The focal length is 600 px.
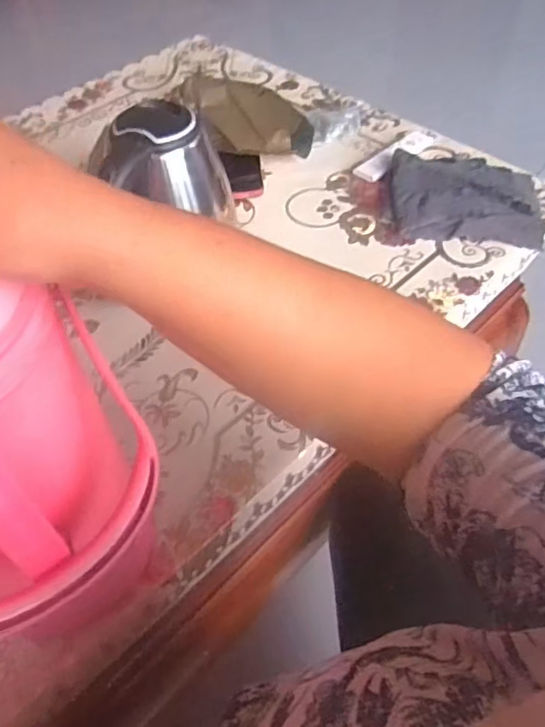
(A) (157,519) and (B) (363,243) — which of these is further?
(B) (363,243)

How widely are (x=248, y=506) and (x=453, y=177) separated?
1.714ft

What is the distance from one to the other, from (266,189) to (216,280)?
1.955ft

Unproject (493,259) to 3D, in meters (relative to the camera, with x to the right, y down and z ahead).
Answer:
(0.276, -0.131, 0.751)

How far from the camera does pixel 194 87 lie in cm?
90.2

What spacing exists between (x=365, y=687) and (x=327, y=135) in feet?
2.642

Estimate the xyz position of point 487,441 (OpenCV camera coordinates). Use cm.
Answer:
(10.5, 3.8, 29.5)

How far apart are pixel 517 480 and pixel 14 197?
24.7 centimetres

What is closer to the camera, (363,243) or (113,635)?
(113,635)

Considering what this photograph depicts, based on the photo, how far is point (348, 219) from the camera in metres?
0.804

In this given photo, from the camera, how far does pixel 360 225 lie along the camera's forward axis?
2.612 feet

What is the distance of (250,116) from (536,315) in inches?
74.49

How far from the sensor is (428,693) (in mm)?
274

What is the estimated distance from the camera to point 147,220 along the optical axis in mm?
261

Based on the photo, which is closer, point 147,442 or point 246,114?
point 147,442

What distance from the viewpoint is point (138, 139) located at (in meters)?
0.575

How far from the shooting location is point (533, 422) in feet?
0.955

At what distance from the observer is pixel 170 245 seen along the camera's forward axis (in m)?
0.264

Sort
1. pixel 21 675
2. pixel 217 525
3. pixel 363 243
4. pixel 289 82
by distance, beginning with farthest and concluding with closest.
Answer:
pixel 289 82, pixel 363 243, pixel 217 525, pixel 21 675

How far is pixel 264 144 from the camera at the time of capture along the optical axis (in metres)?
0.816

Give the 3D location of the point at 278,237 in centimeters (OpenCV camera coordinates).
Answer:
(0.7, -16.6, 78.4)

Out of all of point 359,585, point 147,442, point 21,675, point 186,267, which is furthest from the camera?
point 359,585

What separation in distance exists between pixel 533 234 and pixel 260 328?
583mm
